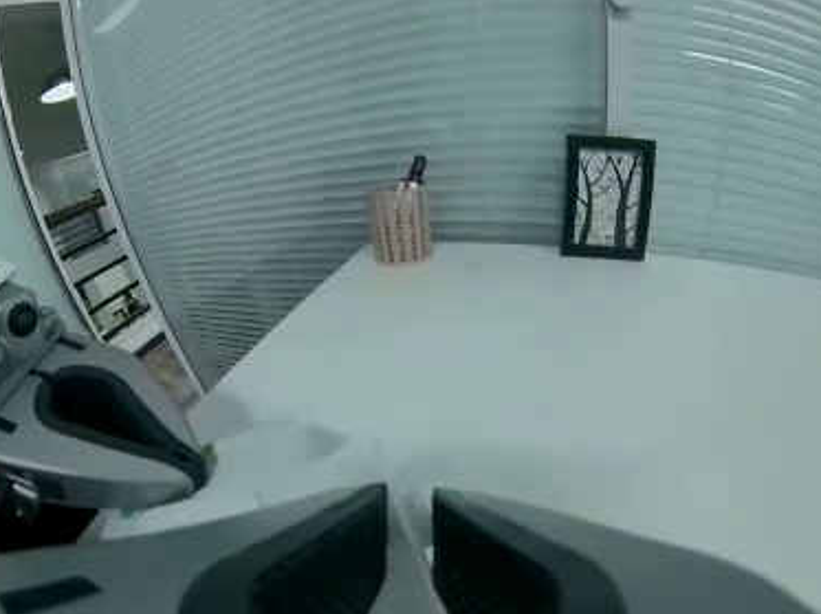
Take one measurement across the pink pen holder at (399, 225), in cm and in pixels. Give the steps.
Physical span ≈ 7.6 cm
Edge pixels: (369, 227), (429, 221)
Apparent span = √((429 - 369)² + (227 - 221)²) = 60 px
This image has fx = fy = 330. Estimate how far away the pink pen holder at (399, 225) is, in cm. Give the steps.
Distance = focal length × physical span / apparent span = 330 × 7.6 / 60 = 41.8 cm
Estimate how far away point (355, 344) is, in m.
0.292
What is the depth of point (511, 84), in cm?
35.0
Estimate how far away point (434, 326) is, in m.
0.304
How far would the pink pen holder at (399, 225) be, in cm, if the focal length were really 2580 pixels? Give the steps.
Distance = focal length × physical span / apparent span = 2580 × 7.6 / 60 = 326.8 cm
